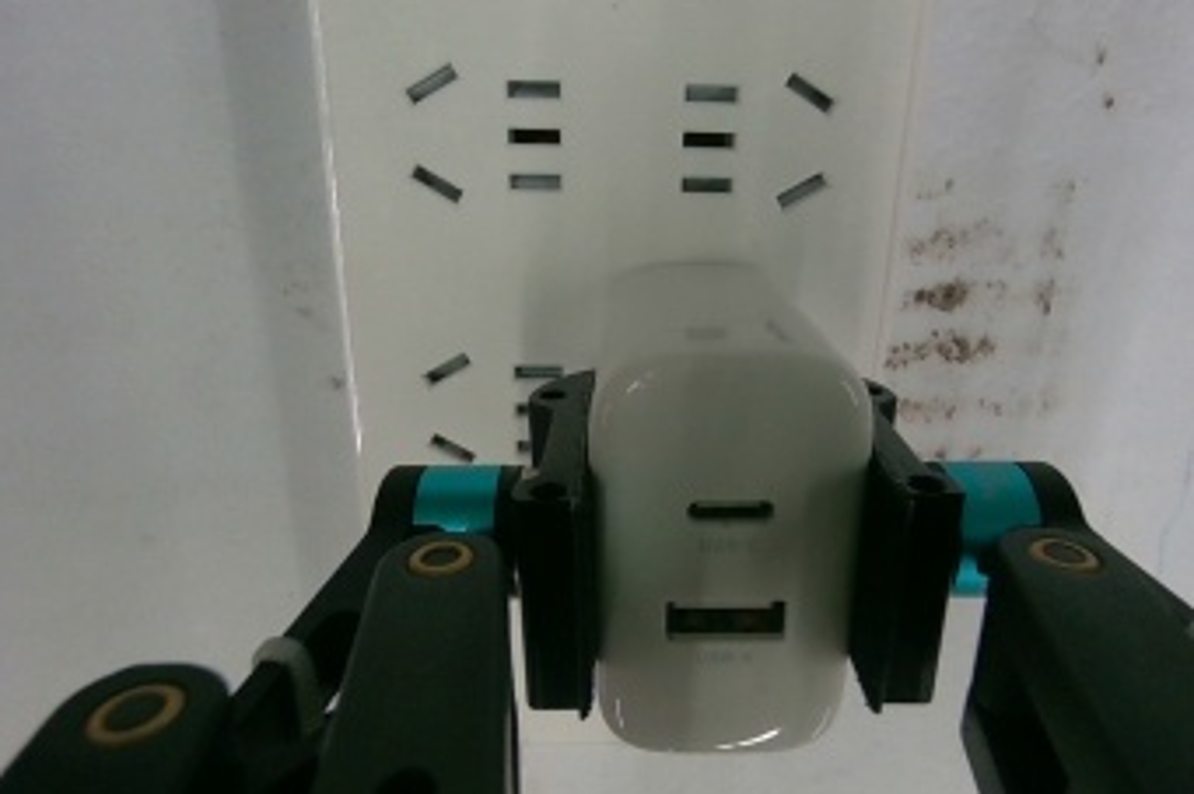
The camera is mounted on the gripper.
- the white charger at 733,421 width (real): 0.028 m.
